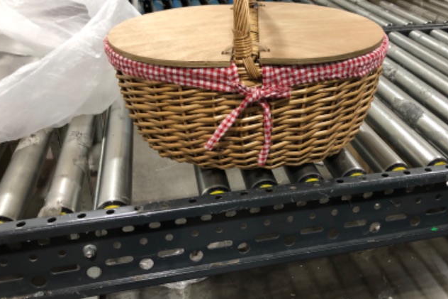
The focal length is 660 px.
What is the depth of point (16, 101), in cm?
101.0
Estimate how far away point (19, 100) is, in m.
1.013
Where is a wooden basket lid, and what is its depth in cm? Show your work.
Pixel: (216, 36)
Endpoints: (108, 38), (382, 32)
Apparent size = sqrt((382 - 108)^2 + (38 - 32)^2) = 274 px
Physical size ≈ 38.6 cm
Depth = focal length * physical size / apparent size = 660 * 38.6 / 274 = 93.0 cm
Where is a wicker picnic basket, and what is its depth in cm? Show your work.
Pixel: (247, 94)
Endpoints: (122, 94), (373, 94)
Apparent size = 373 - 122 = 251 px
Physical size ≈ 33.2 cm
Depth = focal length * physical size / apparent size = 660 * 33.2 / 251 = 87.3 cm
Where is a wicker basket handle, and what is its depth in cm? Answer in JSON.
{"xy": [244, 1], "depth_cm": 84.0}
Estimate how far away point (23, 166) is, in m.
1.000
